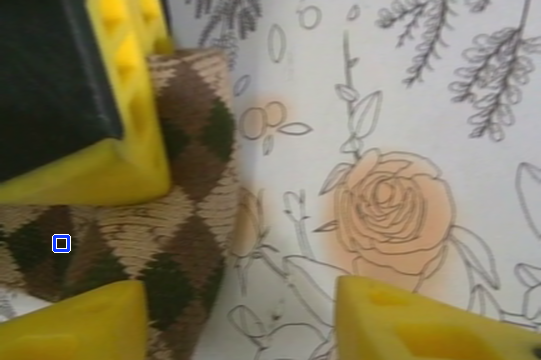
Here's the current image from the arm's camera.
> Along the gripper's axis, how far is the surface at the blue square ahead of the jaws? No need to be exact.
4 cm.
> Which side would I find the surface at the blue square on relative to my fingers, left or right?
Left.
